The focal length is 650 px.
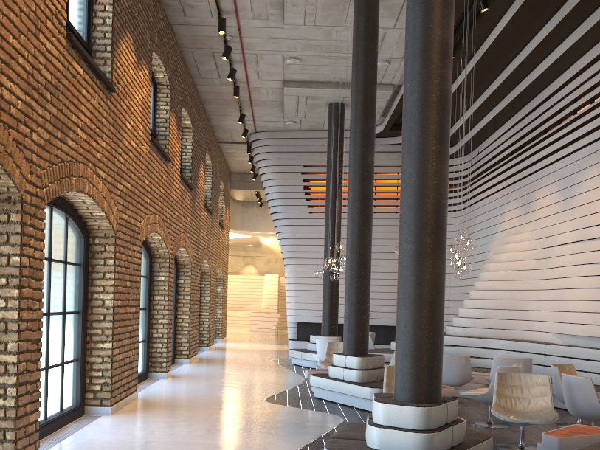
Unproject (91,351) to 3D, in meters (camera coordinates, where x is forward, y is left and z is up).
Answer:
(7.81, 2.55, -1.54)

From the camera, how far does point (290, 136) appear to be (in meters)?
18.2

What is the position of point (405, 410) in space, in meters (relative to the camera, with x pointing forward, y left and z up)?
(4.74, -0.79, -1.38)

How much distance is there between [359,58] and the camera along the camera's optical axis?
9.79m

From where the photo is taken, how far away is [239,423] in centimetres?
748

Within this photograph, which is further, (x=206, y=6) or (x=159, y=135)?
(x=159, y=135)

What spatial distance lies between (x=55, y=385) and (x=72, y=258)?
4.87 ft

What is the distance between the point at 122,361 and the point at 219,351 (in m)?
9.90

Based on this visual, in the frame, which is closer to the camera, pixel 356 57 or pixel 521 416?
pixel 521 416

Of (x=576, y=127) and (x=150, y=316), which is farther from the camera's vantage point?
(x=150, y=316)

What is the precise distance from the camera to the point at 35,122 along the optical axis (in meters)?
5.48

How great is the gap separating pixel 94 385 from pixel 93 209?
216 cm

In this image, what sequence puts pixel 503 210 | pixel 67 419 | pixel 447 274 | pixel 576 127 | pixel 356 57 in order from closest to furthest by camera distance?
pixel 67 419 < pixel 356 57 < pixel 576 127 < pixel 503 210 < pixel 447 274

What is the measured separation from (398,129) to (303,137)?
2.61 meters

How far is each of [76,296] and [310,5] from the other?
5.77 meters

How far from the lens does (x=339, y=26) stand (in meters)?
11.2

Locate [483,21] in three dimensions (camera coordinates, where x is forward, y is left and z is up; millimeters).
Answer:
(10748, -2865, 3153)

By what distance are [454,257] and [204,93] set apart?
8312 mm

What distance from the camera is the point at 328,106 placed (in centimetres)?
1534

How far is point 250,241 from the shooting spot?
35.9 metres

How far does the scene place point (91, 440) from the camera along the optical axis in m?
6.29

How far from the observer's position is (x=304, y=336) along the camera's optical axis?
18.6 metres

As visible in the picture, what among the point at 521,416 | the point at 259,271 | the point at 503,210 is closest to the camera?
the point at 521,416
